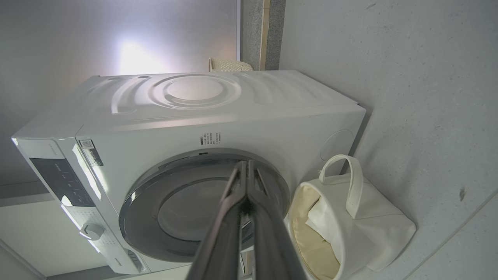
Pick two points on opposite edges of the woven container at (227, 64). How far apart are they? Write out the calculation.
Physical size ≈ 20.1 cm
Opposite edges: (208, 64), (249, 64)
Apparent size = 249 - 208 = 41 px
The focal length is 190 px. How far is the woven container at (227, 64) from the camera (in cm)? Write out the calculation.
Depth = focal length · physical size / apparent size = 190 · 20.1 / 41 = 93.1 cm
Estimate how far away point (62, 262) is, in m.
1.360
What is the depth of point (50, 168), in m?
0.347
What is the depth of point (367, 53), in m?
0.485
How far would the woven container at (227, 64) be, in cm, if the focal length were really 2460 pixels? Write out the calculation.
Depth = focal length · physical size / apparent size = 2460 · 20.1 / 41 = 1206.0 cm
